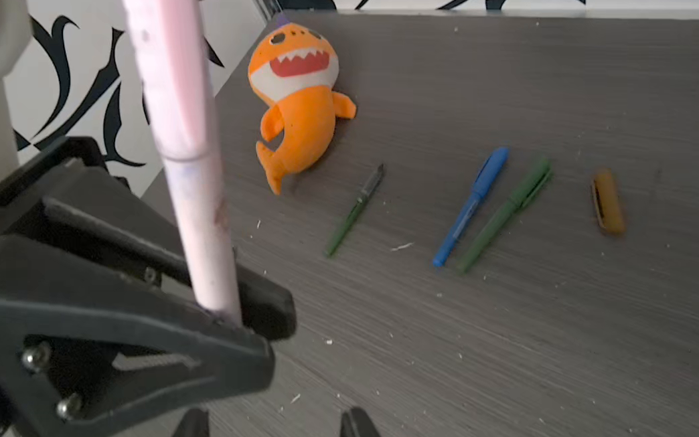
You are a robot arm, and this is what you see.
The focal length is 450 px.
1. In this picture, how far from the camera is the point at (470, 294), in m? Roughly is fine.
0.44 m
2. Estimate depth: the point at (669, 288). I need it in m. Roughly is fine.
0.40 m
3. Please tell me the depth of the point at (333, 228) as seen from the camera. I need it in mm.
524 mm
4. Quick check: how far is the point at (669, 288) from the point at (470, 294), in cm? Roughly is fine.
14 cm
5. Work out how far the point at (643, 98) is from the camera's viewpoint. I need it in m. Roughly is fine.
0.48 m
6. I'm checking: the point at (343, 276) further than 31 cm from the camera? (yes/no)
Yes
